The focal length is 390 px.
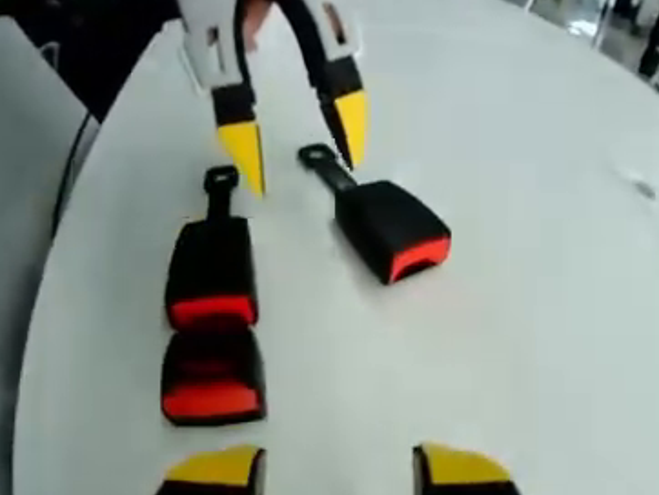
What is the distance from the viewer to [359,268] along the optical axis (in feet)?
0.80

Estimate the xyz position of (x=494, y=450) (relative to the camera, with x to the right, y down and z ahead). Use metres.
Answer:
(0.088, 0.104, 0.168)

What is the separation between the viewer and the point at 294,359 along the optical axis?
20.2cm

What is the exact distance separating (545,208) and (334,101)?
212 mm

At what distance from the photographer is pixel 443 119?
38.5 centimetres

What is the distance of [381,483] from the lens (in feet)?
0.52

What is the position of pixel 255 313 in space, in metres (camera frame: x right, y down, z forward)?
(-0.040, 0.036, 0.205)

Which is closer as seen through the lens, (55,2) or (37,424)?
(37,424)

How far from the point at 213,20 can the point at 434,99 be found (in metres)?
0.31

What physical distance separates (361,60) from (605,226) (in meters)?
0.37

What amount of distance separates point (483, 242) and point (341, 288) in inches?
4.45

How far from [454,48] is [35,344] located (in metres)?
0.68

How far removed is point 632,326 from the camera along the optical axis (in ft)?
0.72

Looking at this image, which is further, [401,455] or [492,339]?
[492,339]

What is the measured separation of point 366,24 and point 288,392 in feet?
2.17

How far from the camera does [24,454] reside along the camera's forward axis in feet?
0.48

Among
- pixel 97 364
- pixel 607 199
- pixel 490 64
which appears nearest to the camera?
pixel 97 364

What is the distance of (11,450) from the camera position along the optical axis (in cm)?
15.6

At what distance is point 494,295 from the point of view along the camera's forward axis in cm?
23.4

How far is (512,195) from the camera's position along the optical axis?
305 mm

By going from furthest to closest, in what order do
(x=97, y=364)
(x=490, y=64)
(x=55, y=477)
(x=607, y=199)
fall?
(x=490, y=64)
(x=607, y=199)
(x=97, y=364)
(x=55, y=477)

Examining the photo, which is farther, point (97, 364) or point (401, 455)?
point (97, 364)

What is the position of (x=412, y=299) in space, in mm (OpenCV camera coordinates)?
(51, 31, 231)
